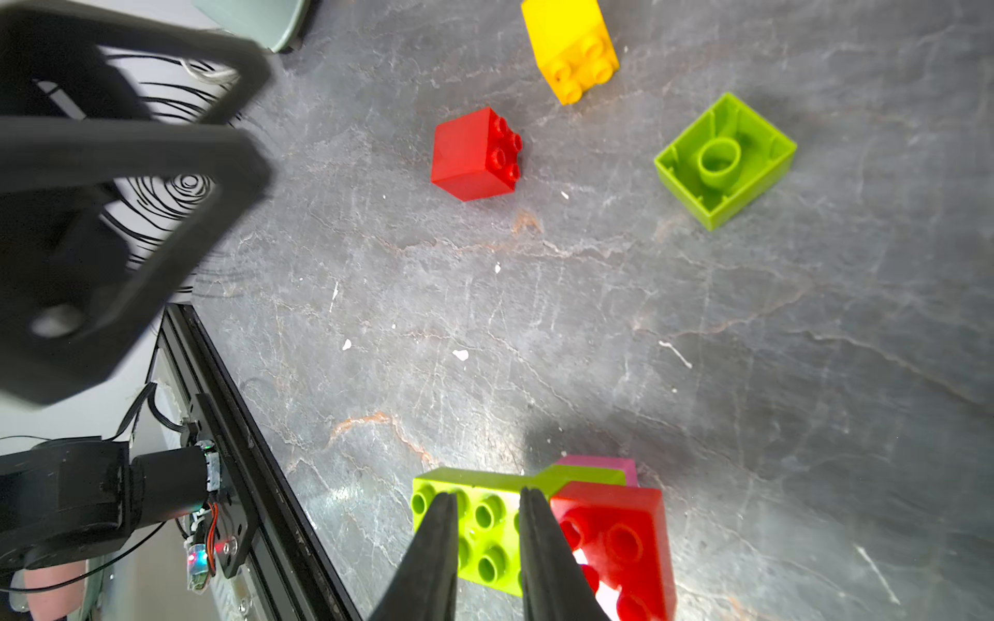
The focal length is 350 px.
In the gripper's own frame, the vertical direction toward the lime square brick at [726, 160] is up.
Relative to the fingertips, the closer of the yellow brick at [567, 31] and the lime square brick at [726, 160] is the lime square brick.
